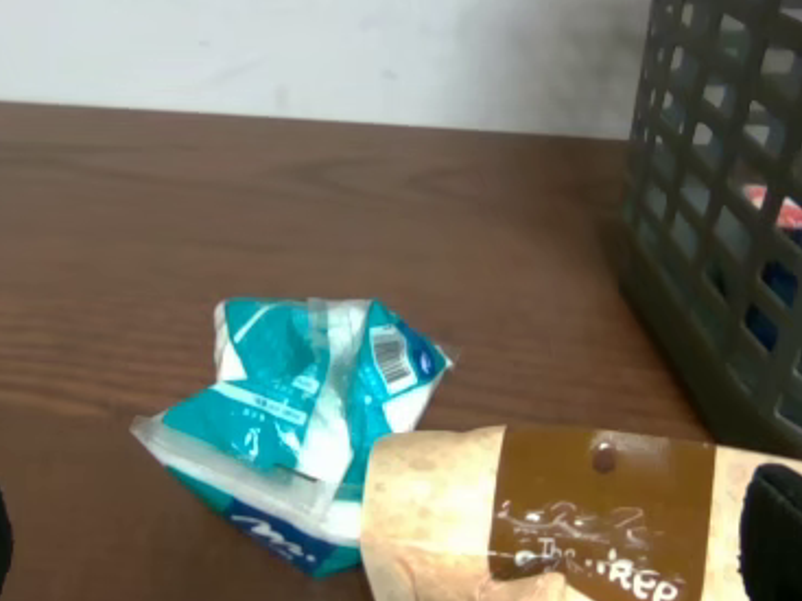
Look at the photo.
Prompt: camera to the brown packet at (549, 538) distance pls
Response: about 8.9 in

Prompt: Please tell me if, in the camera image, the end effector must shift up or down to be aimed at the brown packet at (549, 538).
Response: down

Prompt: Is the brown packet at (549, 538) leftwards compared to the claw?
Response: no

